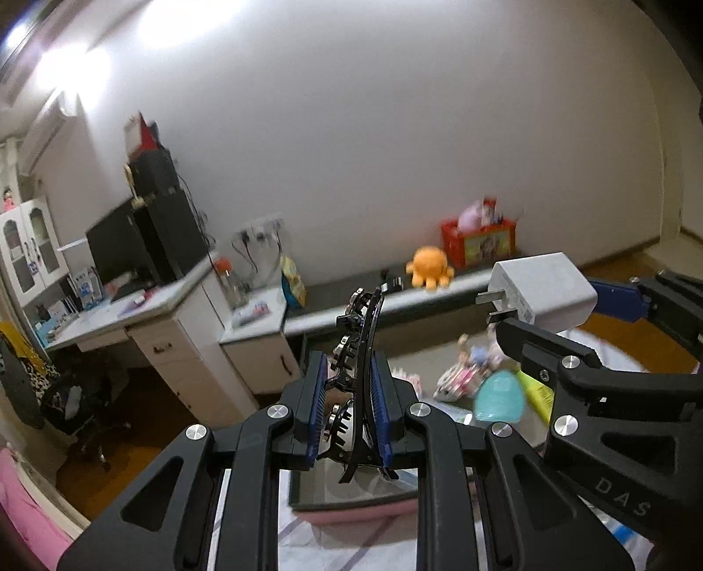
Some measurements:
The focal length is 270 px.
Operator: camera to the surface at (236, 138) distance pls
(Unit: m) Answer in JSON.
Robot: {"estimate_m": 1.03}
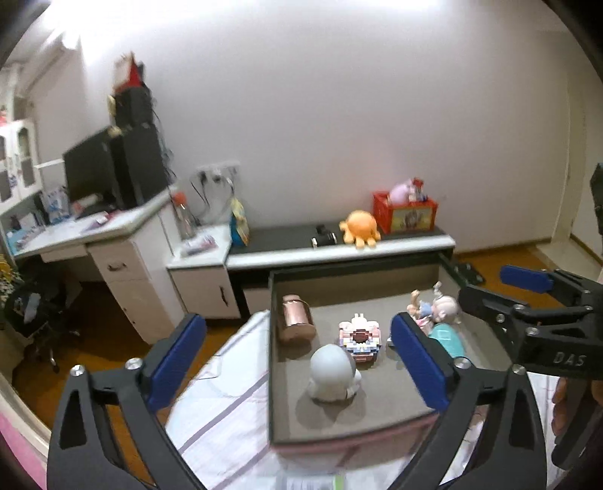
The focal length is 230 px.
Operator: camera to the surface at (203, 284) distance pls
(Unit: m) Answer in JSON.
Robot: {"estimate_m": 1.02}
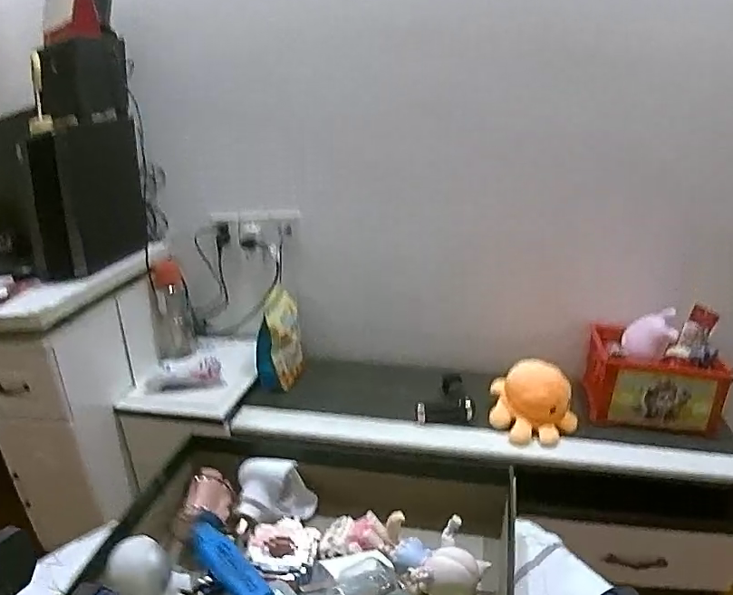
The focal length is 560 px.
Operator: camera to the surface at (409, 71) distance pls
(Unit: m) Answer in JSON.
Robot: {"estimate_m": 1.22}
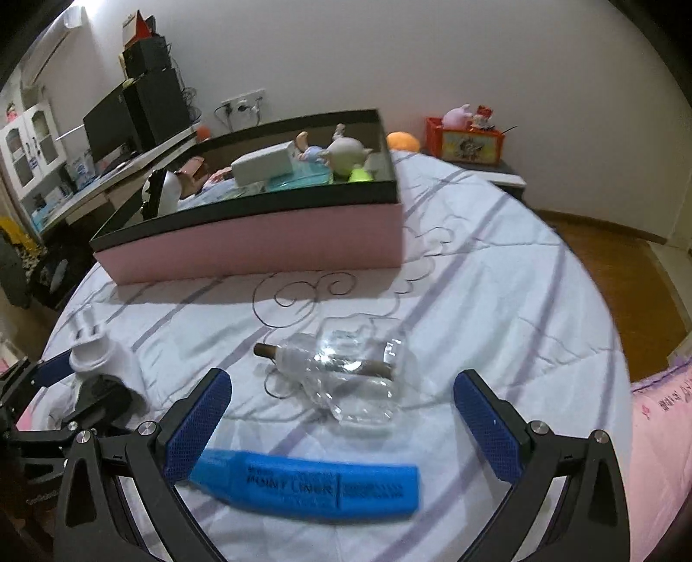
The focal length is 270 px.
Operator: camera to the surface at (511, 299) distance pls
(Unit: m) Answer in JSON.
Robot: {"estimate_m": 0.13}
